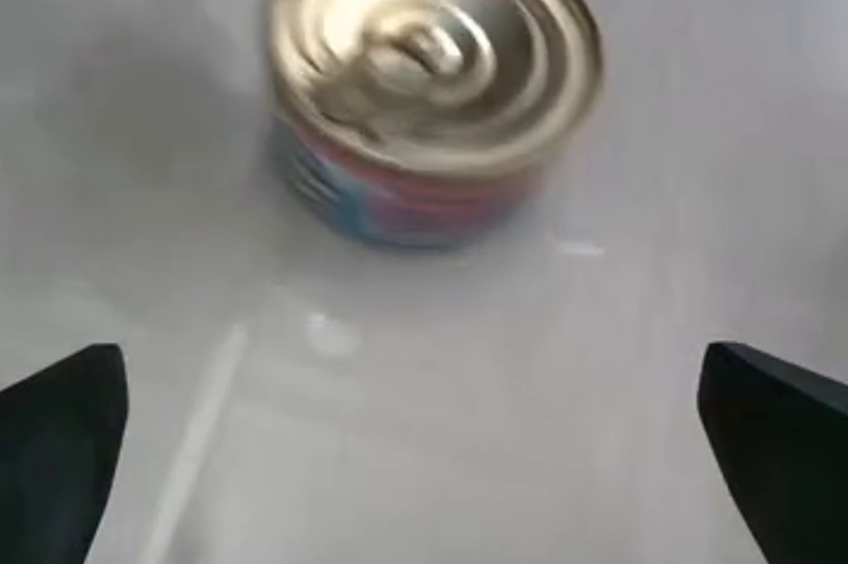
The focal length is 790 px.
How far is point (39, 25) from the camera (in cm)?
24.2
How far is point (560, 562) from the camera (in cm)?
18.2
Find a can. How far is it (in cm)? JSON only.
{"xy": [436, 44], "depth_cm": 19.7}
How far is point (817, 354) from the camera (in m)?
0.21
